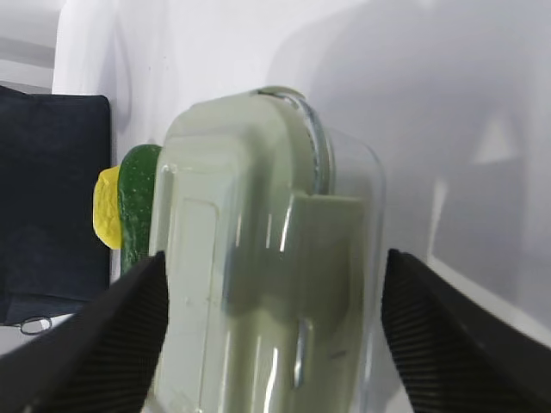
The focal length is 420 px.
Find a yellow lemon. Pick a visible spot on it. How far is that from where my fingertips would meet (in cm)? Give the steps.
Where the fingertips would meet: pixel (273, 279), depth ≈ 12.1 cm
Yellow lemon: pixel (106, 219), depth ≈ 33.4 cm
Ahead = object depth - fingertip depth = 33.4 - 12.1 = 21.3 cm
Right of the fingertips ≈ -13.4 cm
Down from the fingertips ≈ -0.3 cm
Straight-line distance = √(ahead² + right² + down²) = √(21.3² + (-13.4)² + (-0.3)²) = 25.2 cm
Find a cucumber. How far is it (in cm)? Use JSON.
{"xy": [136, 175], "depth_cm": 28.0}
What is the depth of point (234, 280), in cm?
12.7
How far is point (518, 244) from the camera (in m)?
0.121
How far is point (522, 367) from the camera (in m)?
0.067
